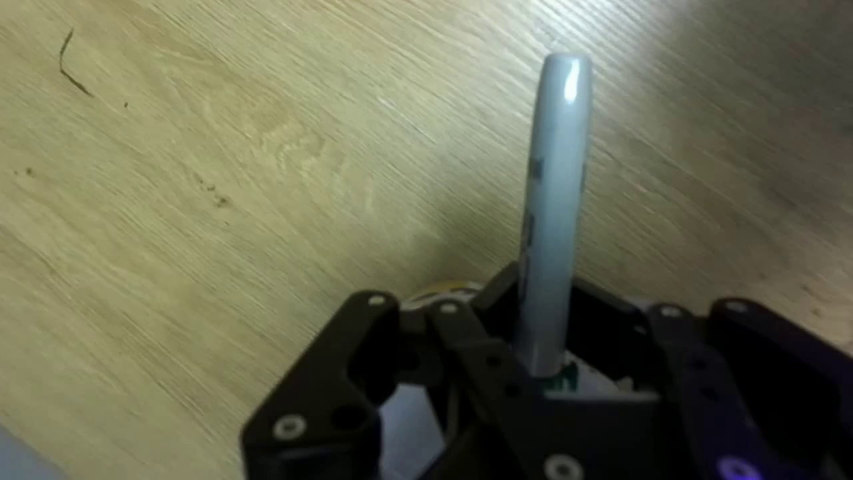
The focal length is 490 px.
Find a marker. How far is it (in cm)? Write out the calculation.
Pixel: (558, 174)
Edge pixels: (524, 212), (578, 218)
Apparent span = √((578 − 524)² + (218 − 212)²) = 54 px
True span ≈ 1.4 cm
Depth = focal length × true span ÷ apparent span = 490 × 1.4 ÷ 54 = 12.7 cm
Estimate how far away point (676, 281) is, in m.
0.28
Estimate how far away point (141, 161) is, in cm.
30.5
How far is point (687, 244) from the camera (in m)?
0.27
